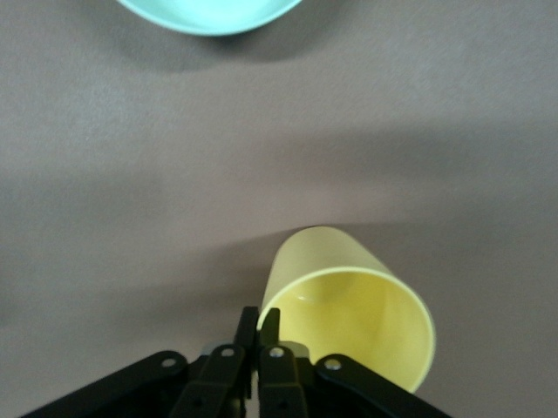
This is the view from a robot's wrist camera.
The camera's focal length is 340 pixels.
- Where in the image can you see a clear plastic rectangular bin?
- Clear plastic rectangular bin not found
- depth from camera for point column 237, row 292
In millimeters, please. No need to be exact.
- 214 millimetres
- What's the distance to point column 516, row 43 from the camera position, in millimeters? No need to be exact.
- 188 millimetres
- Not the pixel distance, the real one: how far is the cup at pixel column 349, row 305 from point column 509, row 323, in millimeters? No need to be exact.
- 121 millimetres
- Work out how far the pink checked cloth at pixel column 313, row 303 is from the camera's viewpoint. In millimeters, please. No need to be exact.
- Not in view
